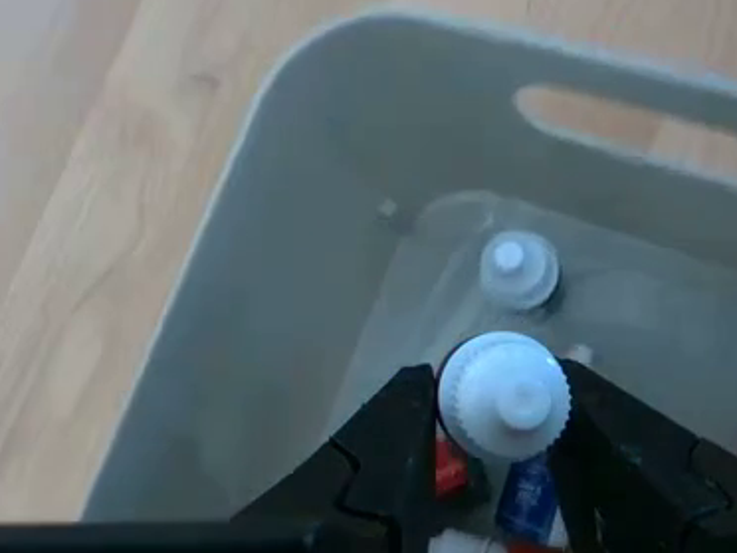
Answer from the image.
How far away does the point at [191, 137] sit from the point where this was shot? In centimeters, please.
22.1 centimeters
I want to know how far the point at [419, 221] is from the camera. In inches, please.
7.3 inches
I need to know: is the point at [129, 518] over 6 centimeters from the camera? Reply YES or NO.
YES
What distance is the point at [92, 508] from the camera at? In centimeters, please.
11.6 centimeters
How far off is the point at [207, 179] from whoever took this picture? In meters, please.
0.216 meters
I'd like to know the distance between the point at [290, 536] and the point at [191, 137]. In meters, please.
0.202 meters
